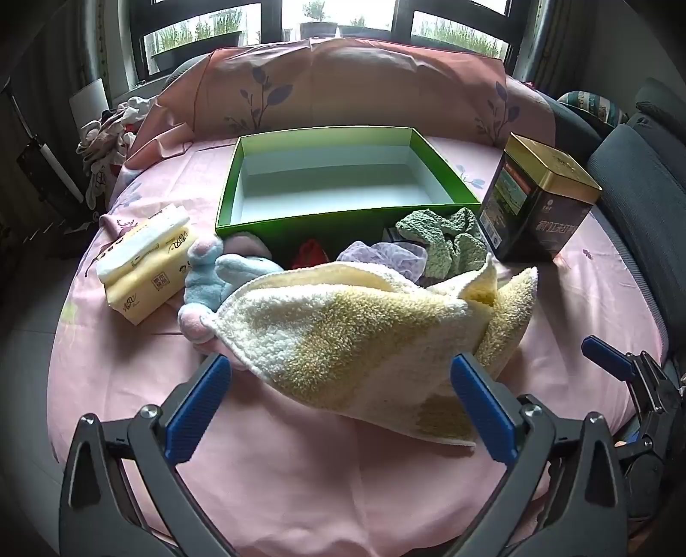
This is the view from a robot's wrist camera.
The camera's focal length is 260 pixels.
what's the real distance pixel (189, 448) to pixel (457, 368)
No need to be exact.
11 cm
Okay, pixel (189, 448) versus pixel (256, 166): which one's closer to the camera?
pixel (189, 448)
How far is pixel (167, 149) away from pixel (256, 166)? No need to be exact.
26 cm
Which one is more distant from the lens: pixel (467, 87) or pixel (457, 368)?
pixel (467, 87)
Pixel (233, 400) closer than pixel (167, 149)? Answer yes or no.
yes
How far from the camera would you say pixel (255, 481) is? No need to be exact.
15 cm
